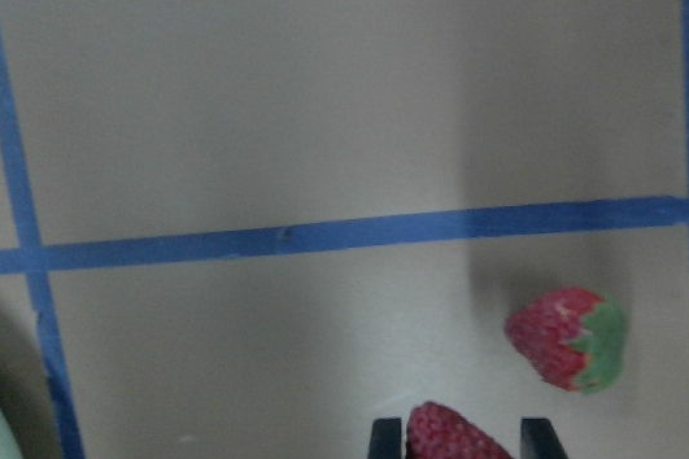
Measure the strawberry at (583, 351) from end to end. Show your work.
Real size ≈ 3.2 cm
Edges: (545, 294), (606, 386)
Size in pixels = √((606 - 545)² + (386 - 294)²) = 110 px
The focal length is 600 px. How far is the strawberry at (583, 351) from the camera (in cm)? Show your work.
Depth = focal length × real size / size in pixels = 600 × 3.2 / 110 = 17.5 cm
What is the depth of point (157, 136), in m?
0.211
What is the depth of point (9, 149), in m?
0.220
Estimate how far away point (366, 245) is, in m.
0.207
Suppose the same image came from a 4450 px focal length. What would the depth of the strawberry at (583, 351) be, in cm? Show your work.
Depth = focal length × real size / size in pixels = 4450 × 3.2 / 110 = 129.5 cm
